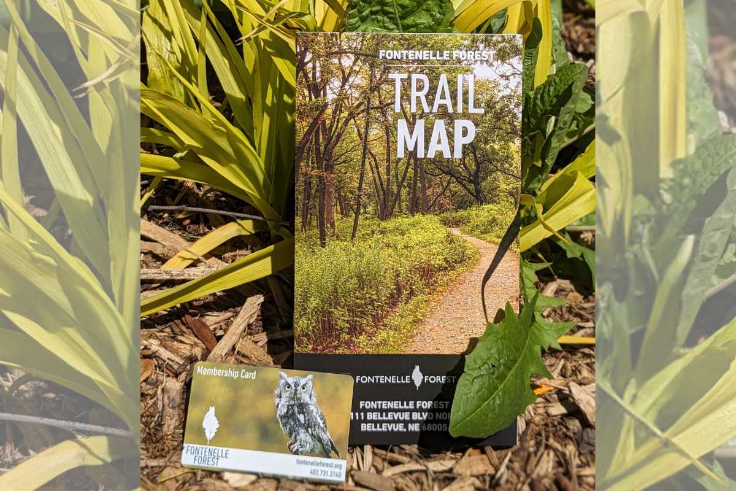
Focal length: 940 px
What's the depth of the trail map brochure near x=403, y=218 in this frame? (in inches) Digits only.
20.0

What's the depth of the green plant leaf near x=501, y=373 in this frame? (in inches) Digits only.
19.3

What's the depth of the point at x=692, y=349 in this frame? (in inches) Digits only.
20.5

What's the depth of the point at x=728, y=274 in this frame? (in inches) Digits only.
21.4

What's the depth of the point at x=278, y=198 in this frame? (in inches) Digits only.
22.0

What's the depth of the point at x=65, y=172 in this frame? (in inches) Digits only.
20.6

